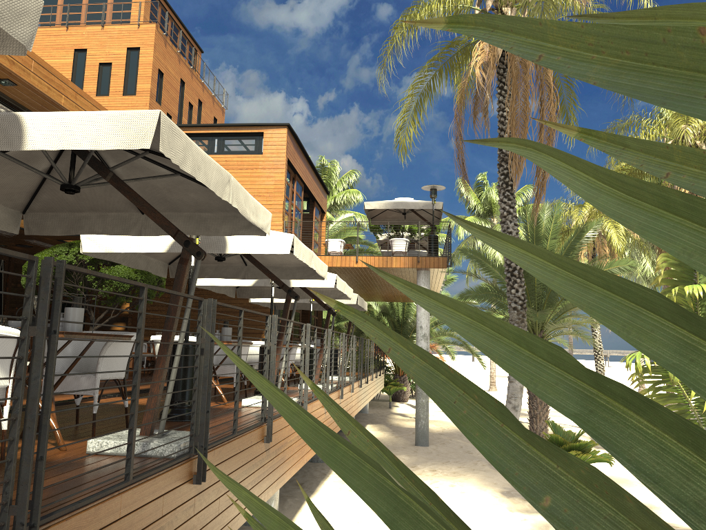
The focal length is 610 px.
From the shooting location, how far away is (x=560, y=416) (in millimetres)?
27218

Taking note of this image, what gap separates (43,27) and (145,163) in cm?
2845

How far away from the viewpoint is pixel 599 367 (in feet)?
72.2

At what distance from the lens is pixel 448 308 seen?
222 mm

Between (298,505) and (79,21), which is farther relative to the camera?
(79,21)

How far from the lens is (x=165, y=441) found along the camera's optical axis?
386 centimetres

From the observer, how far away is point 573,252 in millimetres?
14878

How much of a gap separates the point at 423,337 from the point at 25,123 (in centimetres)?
1461

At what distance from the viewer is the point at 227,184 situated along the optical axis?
4.23 meters

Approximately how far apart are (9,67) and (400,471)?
6.08 metres

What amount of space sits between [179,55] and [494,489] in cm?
2659

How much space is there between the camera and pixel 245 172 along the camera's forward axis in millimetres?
17625

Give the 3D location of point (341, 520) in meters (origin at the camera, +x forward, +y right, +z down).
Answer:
(8.88, -0.17, 3.88)

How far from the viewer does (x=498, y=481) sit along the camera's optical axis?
11841 mm

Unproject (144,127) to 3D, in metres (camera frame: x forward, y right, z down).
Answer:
(3.12, -1.07, -0.64)

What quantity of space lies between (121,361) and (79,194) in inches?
61.4

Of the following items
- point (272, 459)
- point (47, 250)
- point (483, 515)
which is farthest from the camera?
point (47, 250)

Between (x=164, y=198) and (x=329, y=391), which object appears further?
(x=329, y=391)

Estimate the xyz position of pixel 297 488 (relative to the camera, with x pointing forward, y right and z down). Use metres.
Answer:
(10.96, -1.00, 4.22)

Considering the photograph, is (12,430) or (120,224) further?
(120,224)

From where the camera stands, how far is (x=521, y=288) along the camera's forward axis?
13.4 m

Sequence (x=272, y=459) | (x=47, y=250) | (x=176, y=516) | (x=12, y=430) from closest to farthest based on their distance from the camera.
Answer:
(x=12, y=430)
(x=176, y=516)
(x=272, y=459)
(x=47, y=250)

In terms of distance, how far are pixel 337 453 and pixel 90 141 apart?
3.29m
